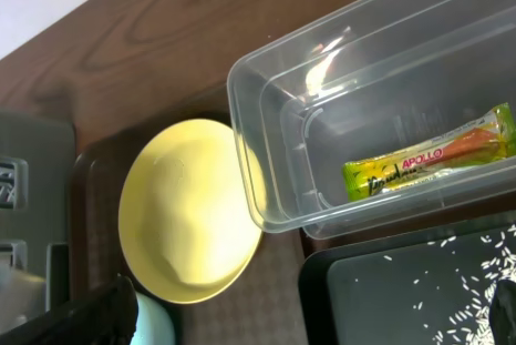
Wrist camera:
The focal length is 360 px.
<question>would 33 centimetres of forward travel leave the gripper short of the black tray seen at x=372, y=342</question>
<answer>no</answer>
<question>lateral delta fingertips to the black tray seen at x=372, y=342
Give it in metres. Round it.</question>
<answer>It's 0.05 metres to the right.</answer>
